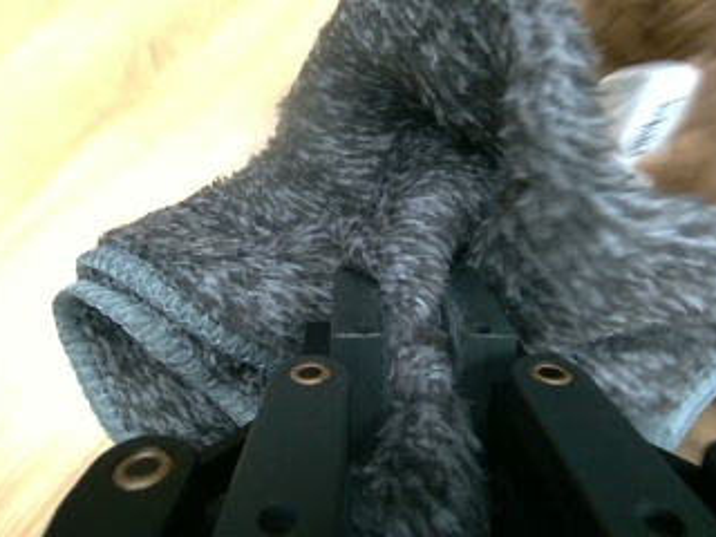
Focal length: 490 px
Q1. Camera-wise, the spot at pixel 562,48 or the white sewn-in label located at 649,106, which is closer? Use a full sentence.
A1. Of the spot at pixel 562,48 and the white sewn-in label located at 649,106, nearest the camera position is the spot at pixel 562,48.

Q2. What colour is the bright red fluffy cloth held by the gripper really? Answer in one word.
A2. Grey

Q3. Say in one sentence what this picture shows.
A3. It shows a close-up of a dark gripper holding a fold of soft, fuzzy fabric above a light surface.

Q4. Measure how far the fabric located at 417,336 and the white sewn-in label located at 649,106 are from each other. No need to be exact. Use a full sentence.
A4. The fabric located at 417,336 and the white sewn-in label located at 649,106 are 0.17 m apart.

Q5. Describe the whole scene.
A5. A black gripper is pinching a fluffy grey cloth with stitched blue-grey edges. Beneath it is a pale, wood-like surface, and a blurry brown furry item with a white tag is in the upper right corner.

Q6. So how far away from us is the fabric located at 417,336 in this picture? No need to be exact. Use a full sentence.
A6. Looking through the camera, the fabric located at 417,336 is about 0.09 m away.

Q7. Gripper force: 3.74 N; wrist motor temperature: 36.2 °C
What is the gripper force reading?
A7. The gripper force reading is 3.74 N.

